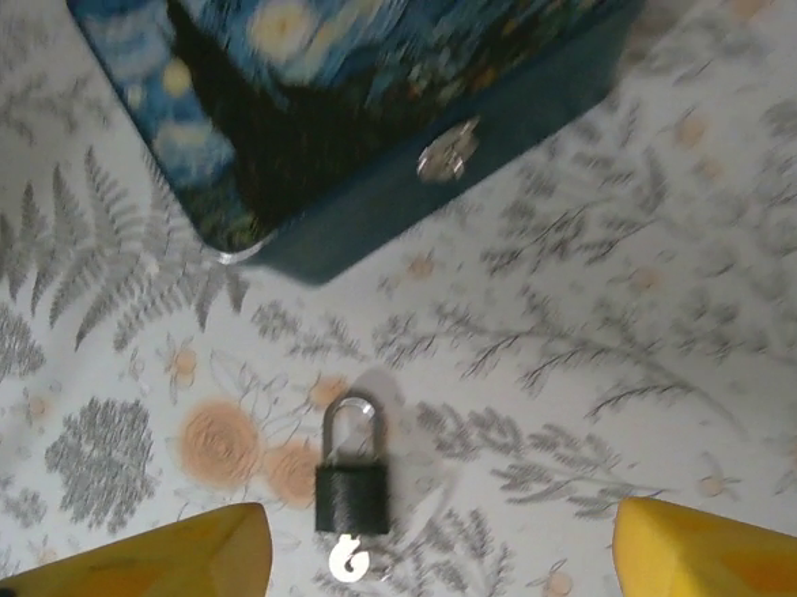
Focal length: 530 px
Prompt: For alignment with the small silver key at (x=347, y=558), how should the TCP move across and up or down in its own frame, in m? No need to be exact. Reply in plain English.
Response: To center the small silver key at (x=347, y=558) on the tool axis, the gripper moves 0.04 m to the left and 0.12 m down.

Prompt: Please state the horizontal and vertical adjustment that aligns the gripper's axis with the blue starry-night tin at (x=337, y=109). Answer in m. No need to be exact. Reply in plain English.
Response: In gripper coordinates, pointing the fingers straight at the blue starry-night tin at (x=337, y=109) calls for a shift of 0.03 m to the left and 0.06 m up.

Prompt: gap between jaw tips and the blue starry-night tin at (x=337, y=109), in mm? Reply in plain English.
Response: Measured from the fingertips, the blue starry-night tin at (x=337, y=109) is 134 mm away.

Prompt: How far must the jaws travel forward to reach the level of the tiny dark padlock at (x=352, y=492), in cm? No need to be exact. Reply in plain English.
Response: The along-axis distance from the fingertips to the tiny dark padlock at (x=352, y=492) works out to 10 cm.

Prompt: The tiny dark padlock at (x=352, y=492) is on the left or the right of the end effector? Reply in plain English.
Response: The tiny dark padlock at (x=352, y=492) lies to the gripper's left.

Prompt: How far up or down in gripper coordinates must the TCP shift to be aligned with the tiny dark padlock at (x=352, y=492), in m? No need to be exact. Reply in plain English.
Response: The TCP, moving up or down in the tool frame to center on the tiny dark padlock at (x=352, y=492), needs to go 0.08 m down.

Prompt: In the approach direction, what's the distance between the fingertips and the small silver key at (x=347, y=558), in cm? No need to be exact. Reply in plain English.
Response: The approach depth from the fingertips to the small silver key at (x=347, y=558) is about 10 cm.

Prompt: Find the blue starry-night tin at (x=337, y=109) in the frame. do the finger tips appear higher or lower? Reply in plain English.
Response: The finger tips are lower in the frame.

